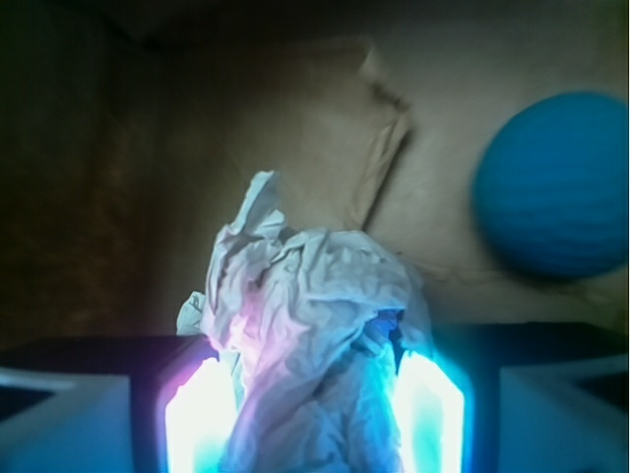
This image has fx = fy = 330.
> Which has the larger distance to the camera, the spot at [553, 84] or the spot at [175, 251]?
spot at [175, 251]
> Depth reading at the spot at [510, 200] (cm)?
7.0
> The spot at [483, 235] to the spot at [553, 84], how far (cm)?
4.4
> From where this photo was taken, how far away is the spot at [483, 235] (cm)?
9.0
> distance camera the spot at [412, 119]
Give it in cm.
9.3
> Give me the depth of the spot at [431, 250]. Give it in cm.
9.5
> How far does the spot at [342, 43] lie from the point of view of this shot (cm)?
9.5
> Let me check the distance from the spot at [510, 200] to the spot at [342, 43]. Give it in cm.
6.6
